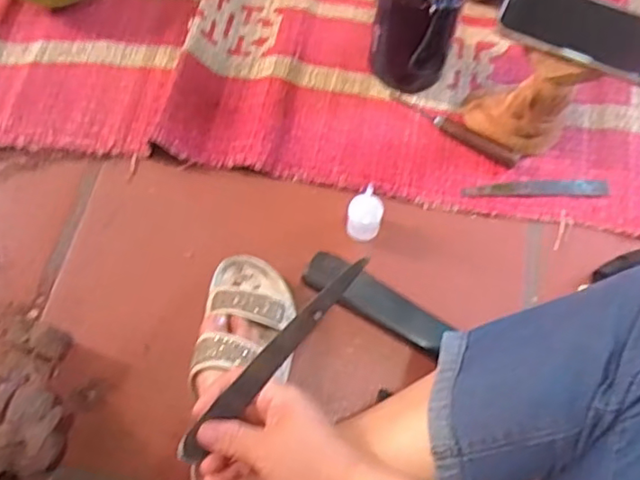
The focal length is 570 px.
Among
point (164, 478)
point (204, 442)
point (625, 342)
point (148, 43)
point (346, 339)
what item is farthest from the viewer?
point (148, 43)

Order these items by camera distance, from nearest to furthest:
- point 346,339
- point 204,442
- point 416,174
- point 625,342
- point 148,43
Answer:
point 625,342 → point 204,442 → point 346,339 → point 416,174 → point 148,43

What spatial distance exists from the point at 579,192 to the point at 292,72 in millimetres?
376

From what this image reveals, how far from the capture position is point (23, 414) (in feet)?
1.66

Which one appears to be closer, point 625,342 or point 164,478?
point 625,342

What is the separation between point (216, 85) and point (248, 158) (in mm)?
125

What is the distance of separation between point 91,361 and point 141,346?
5.0 centimetres

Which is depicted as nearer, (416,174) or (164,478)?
(164,478)

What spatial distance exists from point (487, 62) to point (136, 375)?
22.18 inches

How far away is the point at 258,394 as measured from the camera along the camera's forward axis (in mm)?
436

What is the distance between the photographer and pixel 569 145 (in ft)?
2.25

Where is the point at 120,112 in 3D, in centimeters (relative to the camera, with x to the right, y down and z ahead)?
(-24.2, -15.6, 69.3)

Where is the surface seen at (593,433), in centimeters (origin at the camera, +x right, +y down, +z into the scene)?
(18.2, 12.8, 38.7)

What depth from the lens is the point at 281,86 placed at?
2.329 ft

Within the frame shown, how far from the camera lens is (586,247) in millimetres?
636

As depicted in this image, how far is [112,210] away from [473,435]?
0.46m

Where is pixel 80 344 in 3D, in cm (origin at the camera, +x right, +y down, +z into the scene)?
(-24.4, 10.5, 60.1)

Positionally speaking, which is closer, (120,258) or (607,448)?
(607,448)

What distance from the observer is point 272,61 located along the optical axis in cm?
71.9

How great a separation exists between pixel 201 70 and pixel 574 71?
42.9cm

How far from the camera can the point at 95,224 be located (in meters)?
0.66

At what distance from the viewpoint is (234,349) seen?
1.738 feet

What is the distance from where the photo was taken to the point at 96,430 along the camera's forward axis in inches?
23.18
